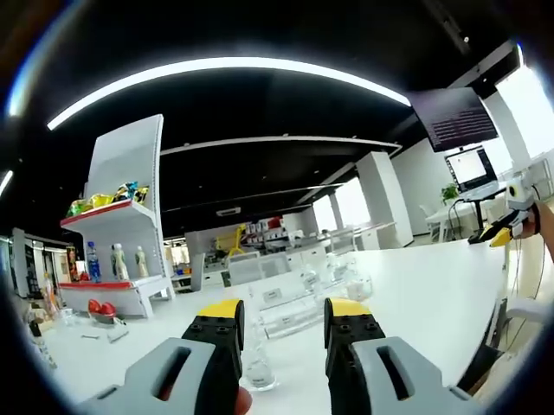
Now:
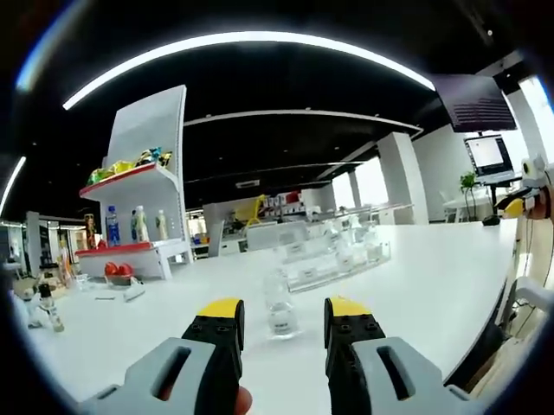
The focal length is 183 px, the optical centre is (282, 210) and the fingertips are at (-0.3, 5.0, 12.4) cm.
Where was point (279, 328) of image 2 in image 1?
[256, 382]
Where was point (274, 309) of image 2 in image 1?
[251, 363]
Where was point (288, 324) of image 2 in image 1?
[265, 379]
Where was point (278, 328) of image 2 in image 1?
[255, 382]
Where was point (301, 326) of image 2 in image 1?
[279, 376]
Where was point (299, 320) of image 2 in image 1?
[278, 370]
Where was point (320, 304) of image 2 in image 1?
[299, 352]
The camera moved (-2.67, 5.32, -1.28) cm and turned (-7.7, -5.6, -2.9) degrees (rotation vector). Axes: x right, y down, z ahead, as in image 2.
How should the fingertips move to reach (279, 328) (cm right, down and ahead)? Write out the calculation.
In image 1: (256, 382)
Lens distortion: too large to triangulate
Depth by eye ~ 22.3 cm
Right of the camera ~ -0.5 cm
Down from the camera ~ 16.9 cm
Offset = (right, down, depth) - fingertips = (-0.5, 16.9, 22.3) - (-0.3, 5.0, 12.4) = (-0.2, 11.9, 9.9) cm
Would the fingertips close on that exact spot? no
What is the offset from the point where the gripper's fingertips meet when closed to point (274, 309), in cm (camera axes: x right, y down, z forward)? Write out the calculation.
In image 1: (251, 363)
Lens distortion: too large to triangulate
Depth by eye ~ 23.3 cm
Right of the camera ~ -1.1 cm
Down from the camera ~ 14.2 cm
Offset = (right, down, depth) - fingertips = (-1.1, 14.2, 23.3) - (-0.3, 5.0, 12.4) = (-0.8, 9.2, 10.9) cm
Would the fingertips close on that exact spot? no
